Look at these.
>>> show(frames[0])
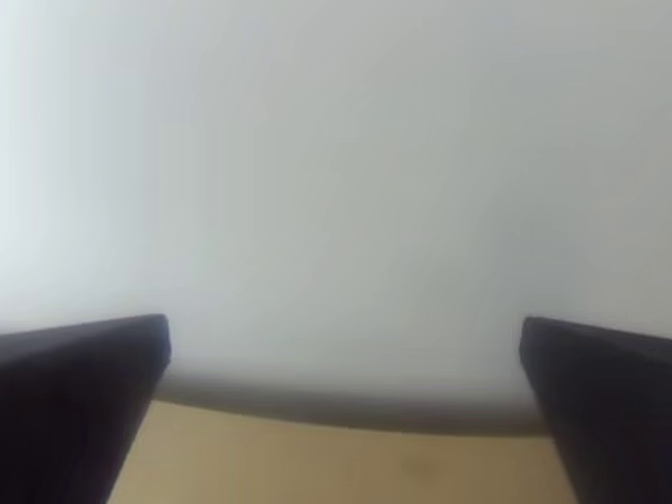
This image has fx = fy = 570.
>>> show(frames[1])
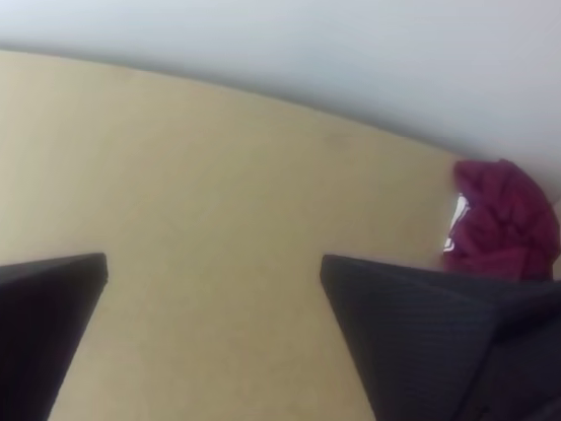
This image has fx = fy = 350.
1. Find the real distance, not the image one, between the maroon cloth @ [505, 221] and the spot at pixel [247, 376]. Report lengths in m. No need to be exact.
0.31
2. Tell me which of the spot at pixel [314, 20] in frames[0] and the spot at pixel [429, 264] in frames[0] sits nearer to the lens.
spot at pixel [314, 20] in frames[0]
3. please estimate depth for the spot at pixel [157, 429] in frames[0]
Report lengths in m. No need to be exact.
0.56
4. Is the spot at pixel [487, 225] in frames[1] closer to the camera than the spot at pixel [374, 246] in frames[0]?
Yes
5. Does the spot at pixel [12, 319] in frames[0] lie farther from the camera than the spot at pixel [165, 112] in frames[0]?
Yes
